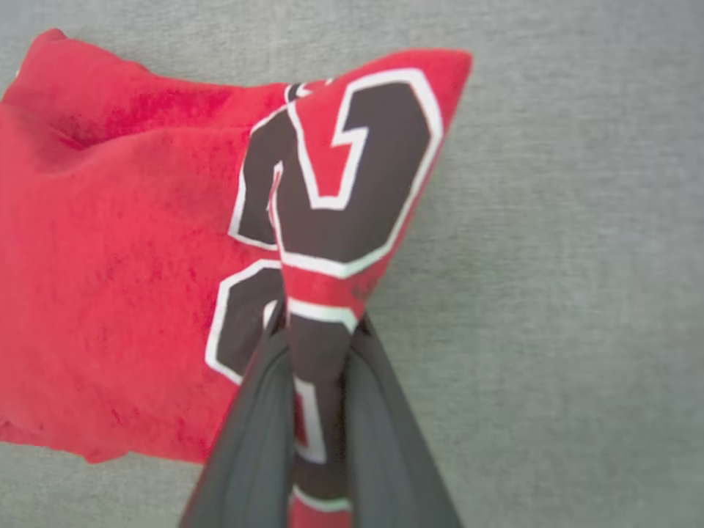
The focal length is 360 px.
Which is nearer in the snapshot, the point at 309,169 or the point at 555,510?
the point at 309,169

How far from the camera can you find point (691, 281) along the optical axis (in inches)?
5.41

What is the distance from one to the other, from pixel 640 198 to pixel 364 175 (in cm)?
12.6

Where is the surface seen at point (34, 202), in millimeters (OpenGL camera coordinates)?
(-104, 20, -106)

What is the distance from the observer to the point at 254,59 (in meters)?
0.154

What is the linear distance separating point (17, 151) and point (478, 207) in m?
0.168

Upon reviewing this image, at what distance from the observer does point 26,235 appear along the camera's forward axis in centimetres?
10.7

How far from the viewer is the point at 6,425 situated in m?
0.146

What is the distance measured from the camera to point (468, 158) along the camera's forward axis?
0.144 metres

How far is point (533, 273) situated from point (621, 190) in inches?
1.76

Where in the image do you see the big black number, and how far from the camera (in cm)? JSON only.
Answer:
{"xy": [353, 183], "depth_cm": 7.0}

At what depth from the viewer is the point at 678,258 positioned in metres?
0.138

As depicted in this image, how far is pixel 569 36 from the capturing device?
0.147 m

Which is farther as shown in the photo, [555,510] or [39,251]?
[555,510]

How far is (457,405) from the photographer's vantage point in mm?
141

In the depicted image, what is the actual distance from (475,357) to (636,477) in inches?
2.76

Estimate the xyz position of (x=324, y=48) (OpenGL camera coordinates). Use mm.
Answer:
(-12, 93, -152)

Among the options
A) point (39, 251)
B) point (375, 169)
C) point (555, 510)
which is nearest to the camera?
point (375, 169)
